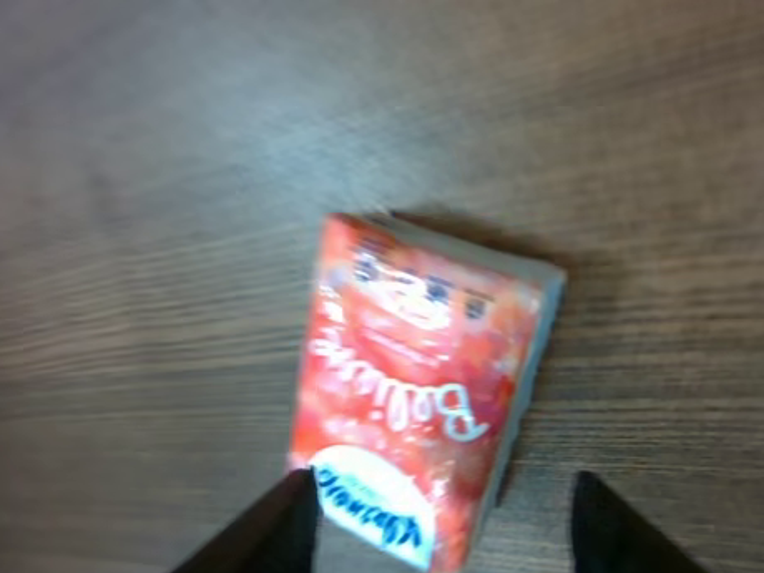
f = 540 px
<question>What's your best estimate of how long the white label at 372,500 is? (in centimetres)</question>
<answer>3.4</answer>
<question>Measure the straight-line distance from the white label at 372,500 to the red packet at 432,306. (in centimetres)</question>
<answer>4.9</answer>
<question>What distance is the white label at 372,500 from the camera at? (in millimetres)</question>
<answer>123</answer>
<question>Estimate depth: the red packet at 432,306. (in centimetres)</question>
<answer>10.8</answer>
